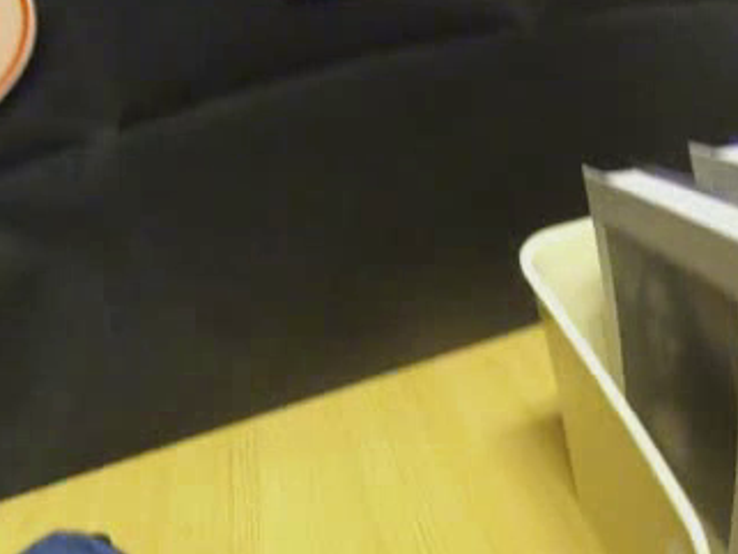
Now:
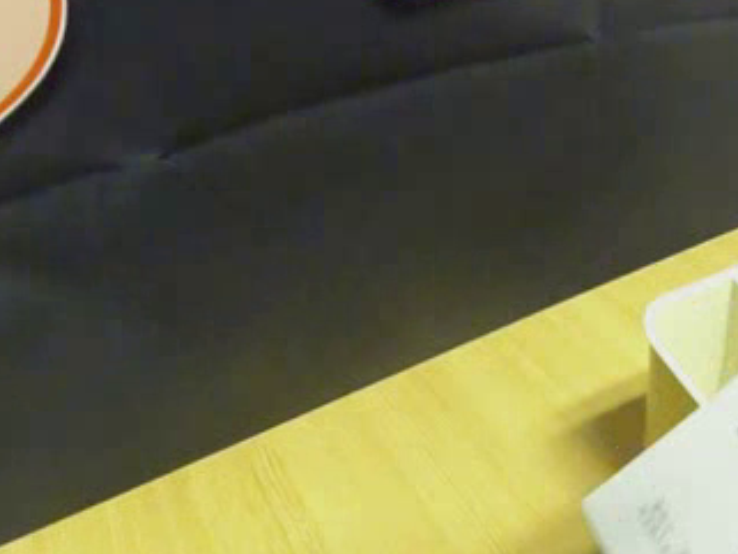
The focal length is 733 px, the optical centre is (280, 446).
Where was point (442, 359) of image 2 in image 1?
[433, 362]
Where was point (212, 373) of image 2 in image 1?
[190, 347]
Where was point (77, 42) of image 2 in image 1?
[44, 43]
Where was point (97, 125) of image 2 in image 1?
[69, 108]
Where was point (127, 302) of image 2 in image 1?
[105, 266]
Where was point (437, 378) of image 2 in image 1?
[422, 378]
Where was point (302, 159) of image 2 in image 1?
[246, 140]
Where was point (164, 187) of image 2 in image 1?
[127, 162]
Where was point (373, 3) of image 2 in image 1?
out of view
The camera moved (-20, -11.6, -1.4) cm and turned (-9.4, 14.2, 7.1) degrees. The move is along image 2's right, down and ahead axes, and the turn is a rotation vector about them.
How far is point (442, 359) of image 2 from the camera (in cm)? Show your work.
Match in image 1: (433, 362)
Lens distortion: too large to triangulate
Depth ≈ 69.3 cm
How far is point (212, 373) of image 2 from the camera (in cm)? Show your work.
Match in image 1: (190, 347)
Lens distortion: too large to triangulate
Depth ≈ 60.6 cm
